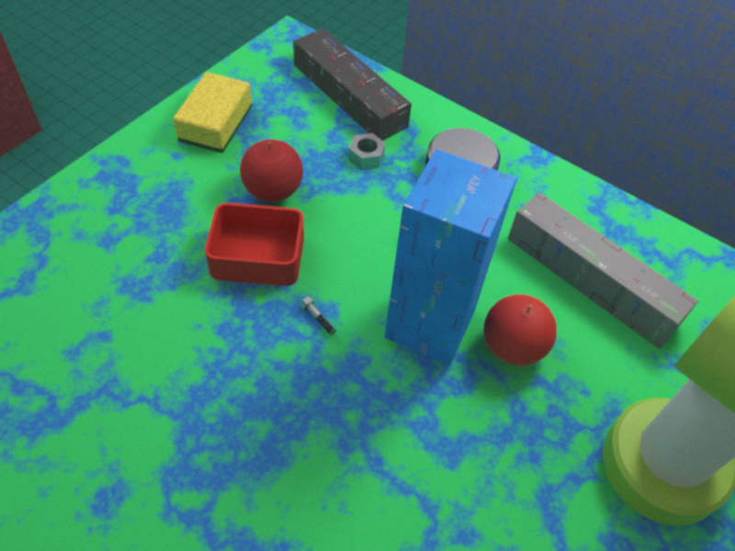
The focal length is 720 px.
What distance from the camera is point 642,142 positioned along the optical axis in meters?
1.204

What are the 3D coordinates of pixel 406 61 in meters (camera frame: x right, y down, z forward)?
(0.077, -0.425, 1.417)

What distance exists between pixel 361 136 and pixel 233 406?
1.191ft

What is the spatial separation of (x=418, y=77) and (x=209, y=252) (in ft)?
2.740

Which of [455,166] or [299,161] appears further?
[299,161]

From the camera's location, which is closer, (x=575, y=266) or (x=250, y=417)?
(x=250, y=417)

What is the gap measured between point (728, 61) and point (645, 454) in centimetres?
68.1

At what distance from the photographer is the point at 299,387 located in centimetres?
67.8

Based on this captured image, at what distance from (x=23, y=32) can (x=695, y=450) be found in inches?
94.12

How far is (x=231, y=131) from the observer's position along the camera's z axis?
0.859m

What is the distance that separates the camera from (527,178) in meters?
0.854

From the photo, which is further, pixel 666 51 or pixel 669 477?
pixel 666 51

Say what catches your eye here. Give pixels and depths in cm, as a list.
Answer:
- box (601, 270): 71.8 cm
- nut (368, 145): 85.9 cm
- tray (256, 242): 77.2 cm

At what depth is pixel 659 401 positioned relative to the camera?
0.649 meters

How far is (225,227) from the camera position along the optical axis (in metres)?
0.782

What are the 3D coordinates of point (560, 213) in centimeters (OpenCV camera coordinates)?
(20.5, -6.6, 75.9)

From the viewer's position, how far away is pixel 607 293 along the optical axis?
0.730 metres

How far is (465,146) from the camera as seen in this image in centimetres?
83.0
